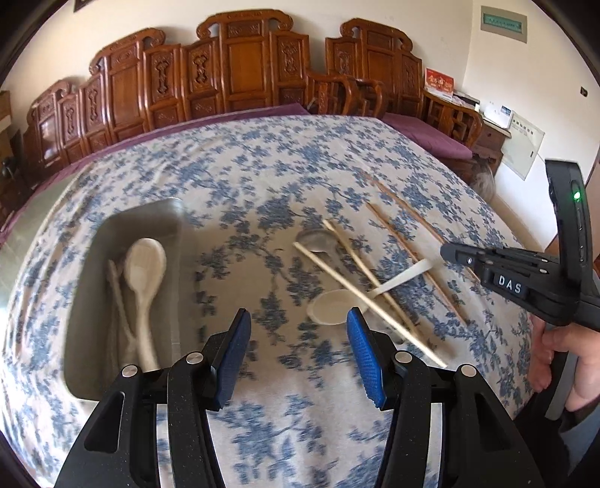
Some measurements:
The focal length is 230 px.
How much distance separates the camera from the spot at x=209, y=196?
Answer:
Around 314 mm
does the white spoon at pixel x=332, y=311 sit further than 380 mm away from the lens
Answer:
No
Would the spot at x=403, y=220 be farther from the viewpoint than the spot at x=438, y=274?
Answer:
Yes
Tell me the distance from the viewpoint to the grey tray at pixel x=124, y=222.
Answer:
Around 217 mm
what is distance of the spot at x=389, y=294 to the camera
Answer:
Around 218 mm
Is the white utensil at pixel x=144, y=270 more in the foreground than the spot at x=305, y=383?
Answer:
No
Let me know the depth of the spot at x=422, y=324.
Answer:
Around 195 mm
In the actual world, the grey tray at pixel x=124, y=222 is how far from the white spoon at pixel x=332, y=311?
Answer:
Around 258 mm
